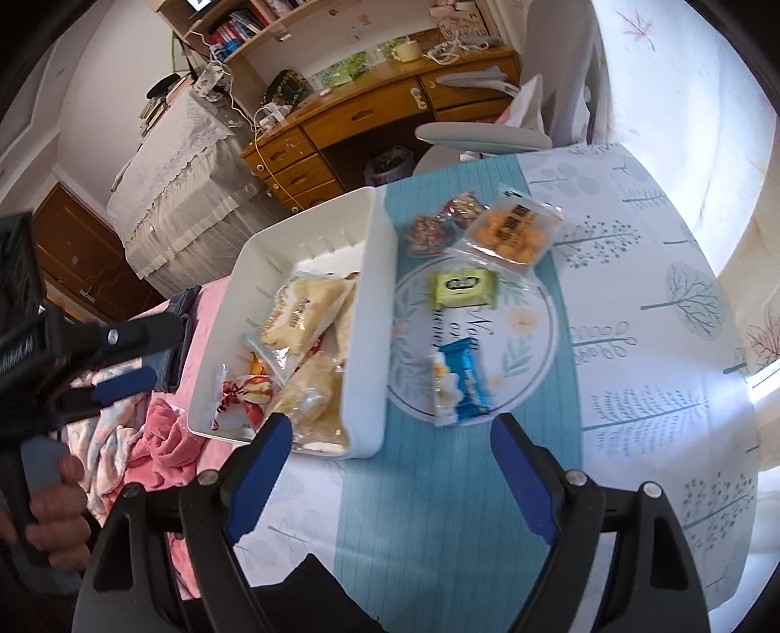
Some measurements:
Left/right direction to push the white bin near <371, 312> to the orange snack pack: right.
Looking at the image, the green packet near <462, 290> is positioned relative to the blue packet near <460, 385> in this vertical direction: up.
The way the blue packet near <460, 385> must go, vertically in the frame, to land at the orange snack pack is up.
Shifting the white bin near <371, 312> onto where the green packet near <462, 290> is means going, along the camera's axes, 9 cm right, 3 cm up and 2 cm forward.
